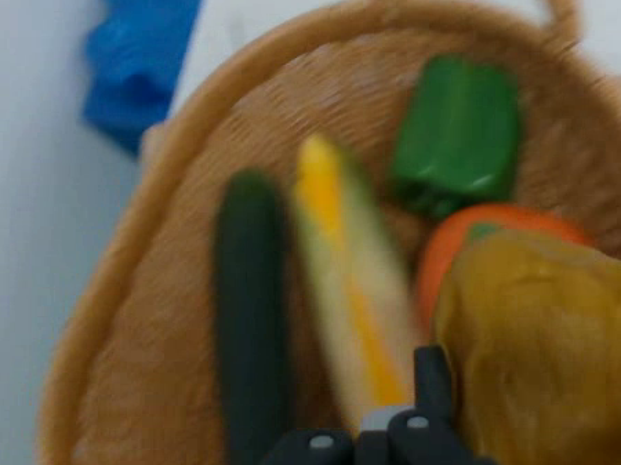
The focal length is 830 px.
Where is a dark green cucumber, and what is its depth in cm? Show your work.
Pixel: (249, 243)
Endpoints: (215, 330), (285, 327)
Span in the image = sqrt((285 - 215)^2 + (330 - 327)^2) = 70 px
True span ≈ 3.6 cm
Distance = focal length * true span / span in the image = 830 * 3.6 / 70 = 42.7 cm
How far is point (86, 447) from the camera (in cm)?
44.1
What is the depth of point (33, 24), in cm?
62.3
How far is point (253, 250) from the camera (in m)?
0.447
